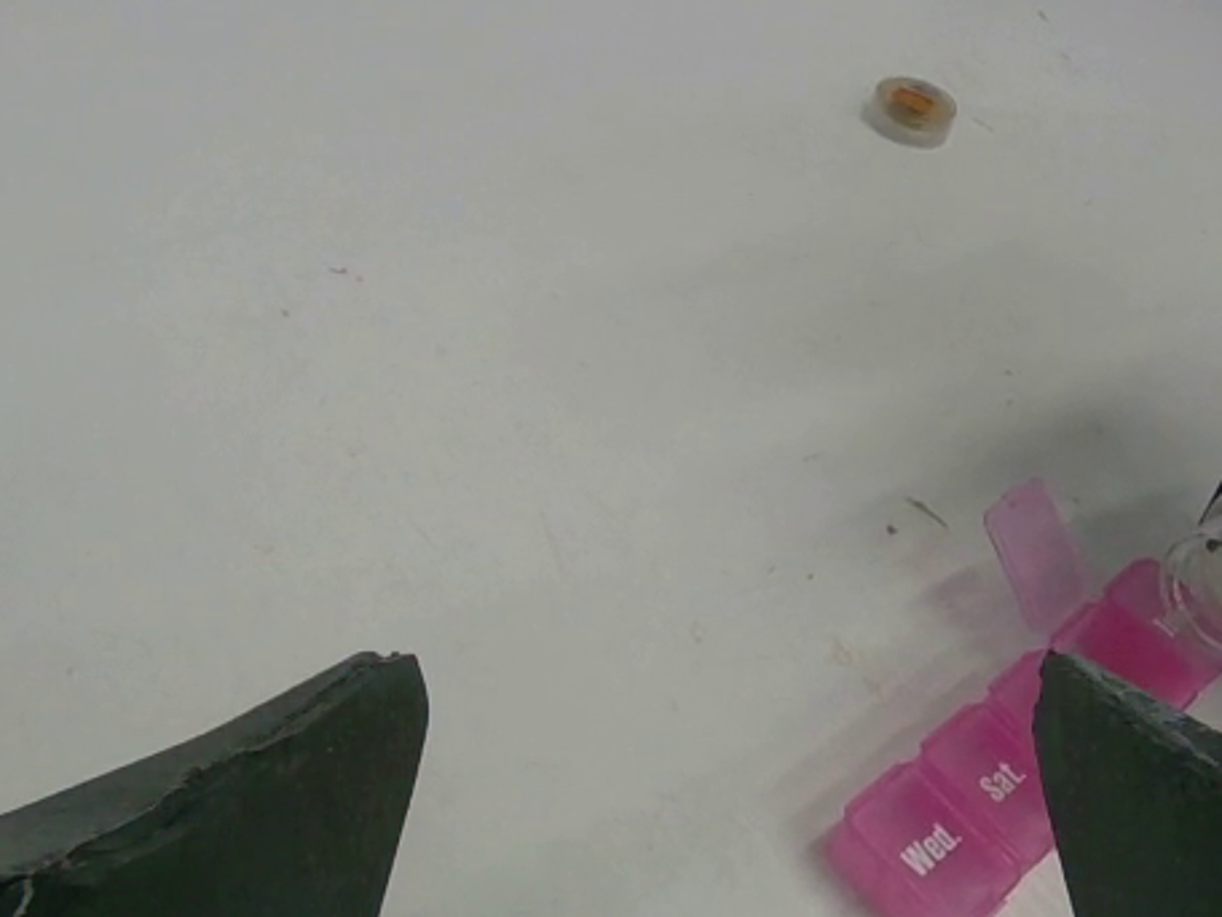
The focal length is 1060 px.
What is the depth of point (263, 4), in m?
0.46
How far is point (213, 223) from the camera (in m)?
0.37
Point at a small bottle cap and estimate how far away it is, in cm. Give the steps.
Position in the image: (915, 111)
Edge pixels: (875, 97), (950, 127)
Apparent size = √((950 − 875)² + (127 − 97)²) = 81 px
Actual size ≈ 3.7 cm
Distance from the camera = focal length × actual size / apparent size = 1060 × 3.7 / 81 = 48.4 cm
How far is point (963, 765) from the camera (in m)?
0.26
